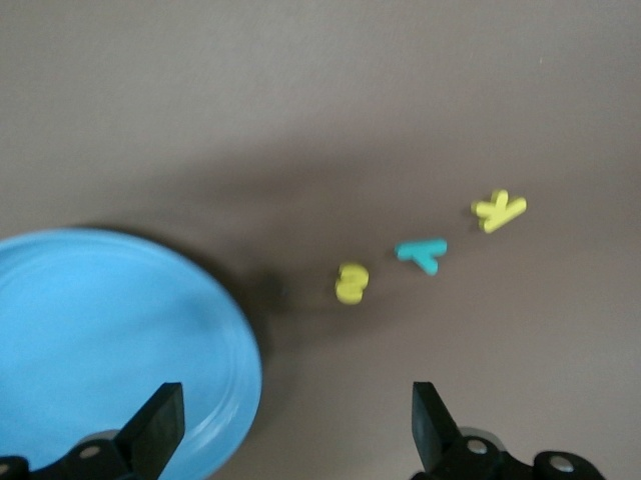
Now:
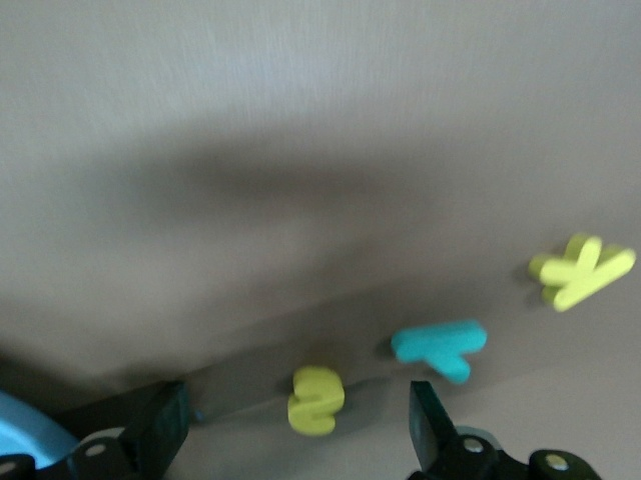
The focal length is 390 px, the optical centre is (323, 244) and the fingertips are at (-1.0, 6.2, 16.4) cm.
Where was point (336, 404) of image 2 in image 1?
[363, 284]
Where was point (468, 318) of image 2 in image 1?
[436, 236]
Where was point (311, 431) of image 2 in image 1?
[349, 300]
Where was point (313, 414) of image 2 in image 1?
[350, 290]
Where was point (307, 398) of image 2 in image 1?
[347, 280]
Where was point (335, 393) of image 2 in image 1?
[363, 277]
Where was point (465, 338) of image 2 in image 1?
[434, 247]
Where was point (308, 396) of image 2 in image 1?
[348, 278]
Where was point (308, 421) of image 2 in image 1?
[348, 294]
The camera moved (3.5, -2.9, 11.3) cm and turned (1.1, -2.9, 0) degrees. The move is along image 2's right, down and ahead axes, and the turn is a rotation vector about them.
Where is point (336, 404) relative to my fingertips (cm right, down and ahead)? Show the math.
In image 1: (363, 284)
Lens distortion: small
Without the rotation = (363, 284) rotated by (-1.1, 2.9, 0) degrees = (383, 292)
Shift in y = 292 - 404 = -112 px
Pixels from centre = 292 - 244 = 48 px
Depth = (focal length * move down - pixels from centre * move ahead) / shift = (390 * (-2.9) - 48 * 11.3) / (-112) = (-1131 - 542.4) / (-112) = -1673.4 / (-112) = 14.9 cm
Right of the camera = (x - centre x) * depth / focal length = (336 - 323) * 14.9 / 390 = 0.5 cm
Down from the camera = (y - centre y) * depth / focal length = (404 - 244) * 14.9 / 390 = 6.1 cm
Offset = (right, down, depth) - fingertips = (0.5, 6.1, 14.9) - (-1.0, 6.2, 16.4) = (1.5, -0.1, -1.5) cm
Between the fingers? yes
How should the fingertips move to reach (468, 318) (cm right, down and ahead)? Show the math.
In image 1: (436, 236)
Lens distortion: small
Without the rotation = (436, 236) rotated by (-1.1, 2.9, 0) degrees = (458, 243)
Shift in y = 243 - 318 = -75 px
Pixels from centre = 243 - 244 = -1 px
Depth = (focal length * move down - pixels from centre * move ahead) / shift = (390 * (-2.9) - (-1) * 11.3) / (-75) = (-1131 - (-11.3)) / (-75) = -1119.7 / (-75) = 14.9 cm
Right of the camera = (x - centre x) * depth / focal length = (468 - 323) * 14.9 / 390 = 5.5 cm
Down from the camera = (y - centre y) * depth / focal length = (318 - 244) * 14.9 / 390 = 2.8 cm
Offset = (right, down, depth) - fingertips = (5.5, 2.8, 14.9) - (-1.0, 6.2, 16.4) = (6.5, -3.4, -1.5) cm
Between the fingers? no
